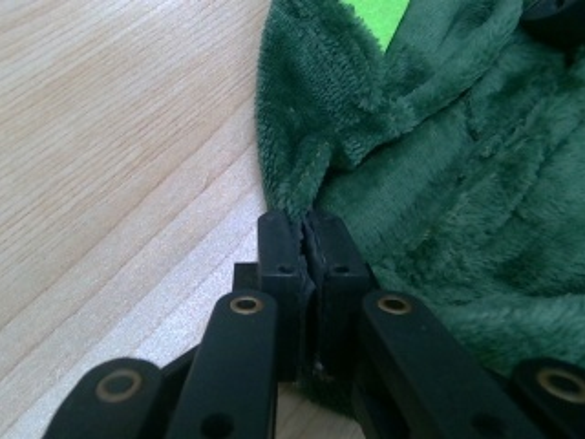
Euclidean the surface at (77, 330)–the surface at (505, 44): 14.8 cm
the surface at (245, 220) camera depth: 11.5 cm
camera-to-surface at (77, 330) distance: 10.2 cm
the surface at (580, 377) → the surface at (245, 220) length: 8.1 cm
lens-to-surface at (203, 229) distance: 11.5 cm
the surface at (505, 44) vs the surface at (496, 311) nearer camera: the surface at (496, 311)
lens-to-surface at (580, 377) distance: 6.0 cm
